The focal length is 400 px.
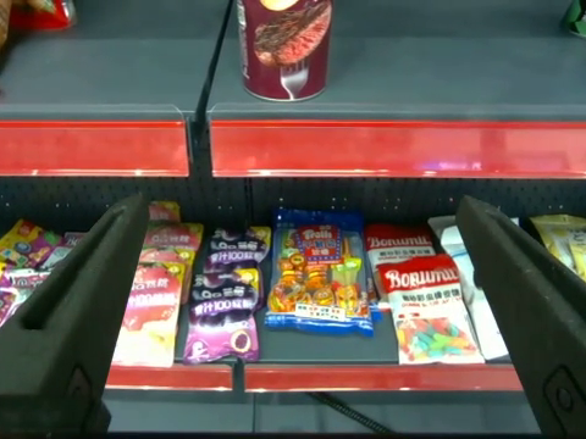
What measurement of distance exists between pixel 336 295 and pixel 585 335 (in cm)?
52.8

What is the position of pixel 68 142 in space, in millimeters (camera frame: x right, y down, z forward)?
(-159, -55, 276)

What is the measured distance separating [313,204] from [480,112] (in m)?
0.47

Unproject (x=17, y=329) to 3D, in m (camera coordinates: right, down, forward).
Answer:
(-0.053, 0.021, 0.073)

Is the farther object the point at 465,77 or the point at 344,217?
the point at 344,217

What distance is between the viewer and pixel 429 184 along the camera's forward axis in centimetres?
73.0

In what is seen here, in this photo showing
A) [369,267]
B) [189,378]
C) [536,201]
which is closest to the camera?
[189,378]

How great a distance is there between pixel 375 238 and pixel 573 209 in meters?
0.40

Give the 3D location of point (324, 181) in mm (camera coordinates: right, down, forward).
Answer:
(56, -69, 719)

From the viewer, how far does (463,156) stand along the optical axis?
0.28 meters

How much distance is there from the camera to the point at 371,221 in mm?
749

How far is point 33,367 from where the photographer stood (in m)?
0.07

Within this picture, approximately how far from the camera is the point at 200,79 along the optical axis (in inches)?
12.20

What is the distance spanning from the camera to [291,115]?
10.77 inches

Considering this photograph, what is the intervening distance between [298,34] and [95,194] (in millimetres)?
614

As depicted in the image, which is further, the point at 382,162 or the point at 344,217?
the point at 344,217

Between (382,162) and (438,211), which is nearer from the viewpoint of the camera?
(382,162)

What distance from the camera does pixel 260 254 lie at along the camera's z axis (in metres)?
0.67

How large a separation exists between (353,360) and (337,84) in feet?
1.30

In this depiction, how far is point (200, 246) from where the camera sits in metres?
0.69

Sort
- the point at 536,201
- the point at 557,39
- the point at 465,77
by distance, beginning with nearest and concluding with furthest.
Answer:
1. the point at 465,77
2. the point at 557,39
3. the point at 536,201

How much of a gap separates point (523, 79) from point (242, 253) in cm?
47.1

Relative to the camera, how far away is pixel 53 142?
27.6 centimetres
